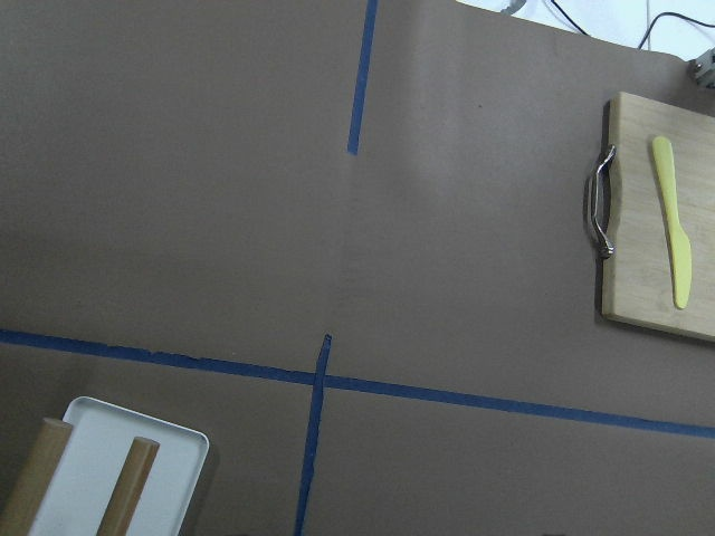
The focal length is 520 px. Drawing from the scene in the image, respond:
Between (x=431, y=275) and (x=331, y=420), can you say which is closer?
(x=331, y=420)

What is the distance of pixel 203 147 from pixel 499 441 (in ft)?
1.181

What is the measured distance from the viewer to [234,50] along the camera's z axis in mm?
482

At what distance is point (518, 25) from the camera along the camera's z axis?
552 millimetres

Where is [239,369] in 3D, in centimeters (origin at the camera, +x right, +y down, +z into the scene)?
(-9.5, 7.9, 41.8)

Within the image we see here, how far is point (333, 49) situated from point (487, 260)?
25.1cm

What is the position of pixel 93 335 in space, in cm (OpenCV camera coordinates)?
(-20.6, 5.0, 40.3)

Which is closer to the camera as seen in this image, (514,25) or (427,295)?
(427,295)

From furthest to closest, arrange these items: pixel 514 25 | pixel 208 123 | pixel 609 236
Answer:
pixel 514 25 > pixel 609 236 > pixel 208 123

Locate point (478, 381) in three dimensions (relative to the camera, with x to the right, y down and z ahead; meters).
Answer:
(0.105, 0.096, 0.452)

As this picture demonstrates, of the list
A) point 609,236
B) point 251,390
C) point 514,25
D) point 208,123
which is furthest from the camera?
point 514,25

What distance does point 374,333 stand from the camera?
44.5 cm

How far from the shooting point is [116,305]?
1.351ft

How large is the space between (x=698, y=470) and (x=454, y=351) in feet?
0.829

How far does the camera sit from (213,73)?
0.473 metres

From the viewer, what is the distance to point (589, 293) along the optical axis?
0.492 metres

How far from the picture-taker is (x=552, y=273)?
0.490m

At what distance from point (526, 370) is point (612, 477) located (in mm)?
118

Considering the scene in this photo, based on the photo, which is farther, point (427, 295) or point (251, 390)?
point (427, 295)

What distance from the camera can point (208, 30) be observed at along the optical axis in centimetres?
48.2

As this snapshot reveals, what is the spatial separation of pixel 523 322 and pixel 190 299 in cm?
29.2

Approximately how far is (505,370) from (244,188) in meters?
0.280

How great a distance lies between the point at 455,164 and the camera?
49.8 centimetres
